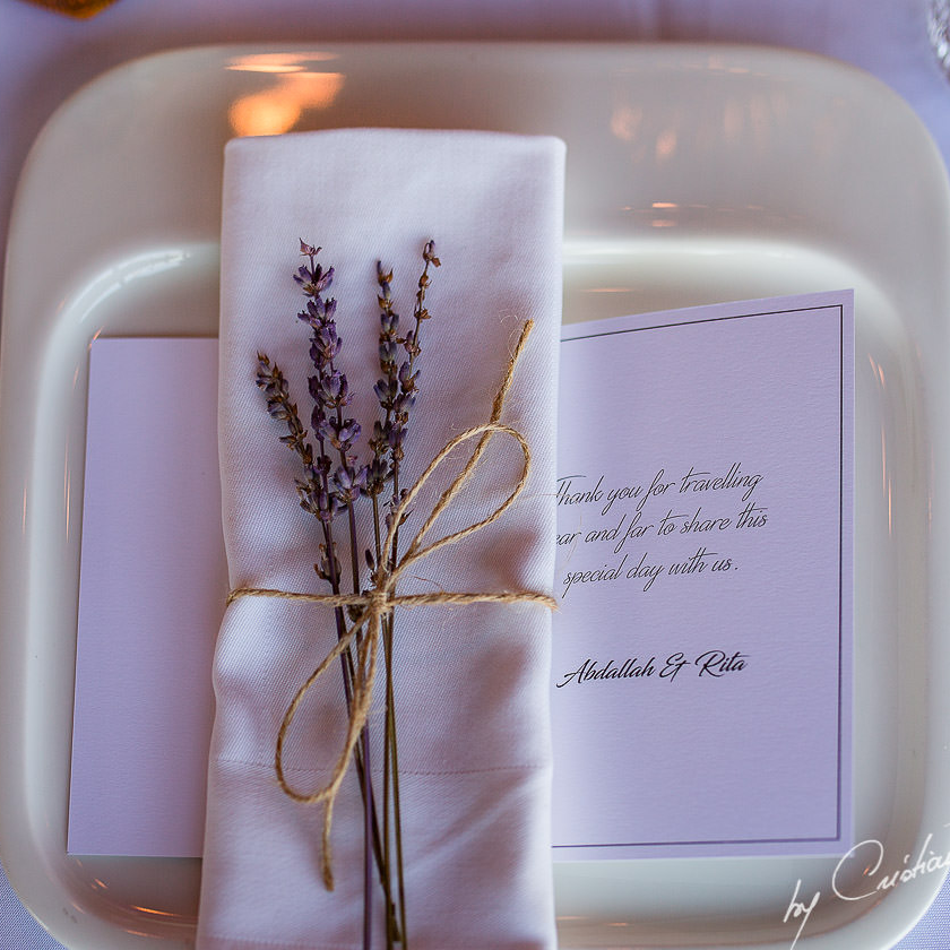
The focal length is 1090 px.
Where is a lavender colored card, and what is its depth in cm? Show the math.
Location: (631, 585)
Edge pixels: (81, 615), (852, 567)
Span in pixels = sqrt((852 - 81)**2 + (615 - 567)**2) = 772 px
True span ~ 20.7 cm
Depth = focal length * true span / span in pixels = 1090 * 20.7 / 772 = 29.2 cm
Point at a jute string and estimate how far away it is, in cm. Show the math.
Location: (394, 599)
Edge pixels: (293, 797), (530, 326)
Span in pixels = sqrt((530 - 293)**2 + (797 - 326)**2) = 527 px
True span ~ 12.9 cm
Depth = focal length * true span / span in pixels = 1090 * 12.9 / 527 = 26.7 cm
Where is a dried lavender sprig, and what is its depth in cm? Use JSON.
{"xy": [380, 472], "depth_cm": 26.7}
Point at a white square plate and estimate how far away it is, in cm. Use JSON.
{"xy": [636, 241], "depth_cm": 30.7}
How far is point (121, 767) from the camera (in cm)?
29.5
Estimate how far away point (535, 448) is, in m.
0.276
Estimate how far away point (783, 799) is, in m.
0.277
